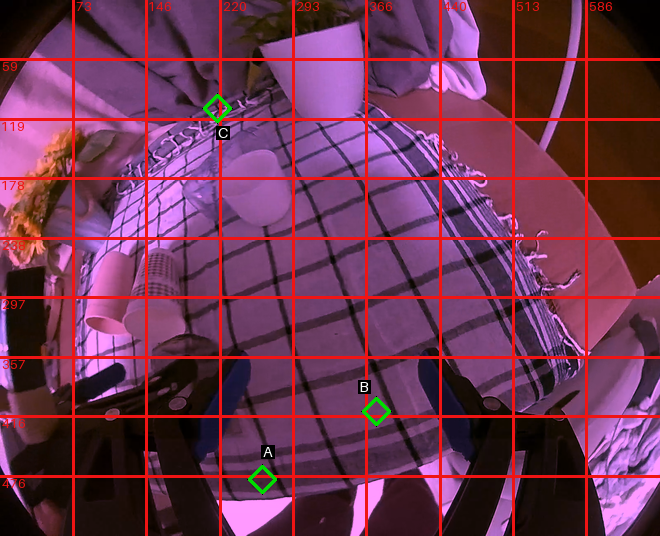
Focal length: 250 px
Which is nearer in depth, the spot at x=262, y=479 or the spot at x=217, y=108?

Between the spot at x=217, y=108 and the spot at x=262, y=479, the nearer to the camera turns out to be the spot at x=262, y=479.

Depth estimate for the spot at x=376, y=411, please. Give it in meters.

The image puts the spot at x=376, y=411 at a depth of 0.181 metres.

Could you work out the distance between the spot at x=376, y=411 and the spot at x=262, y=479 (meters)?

The straight-line distance between the spot at x=376, y=411 and the spot at x=262, y=479 is 0.126 metres.

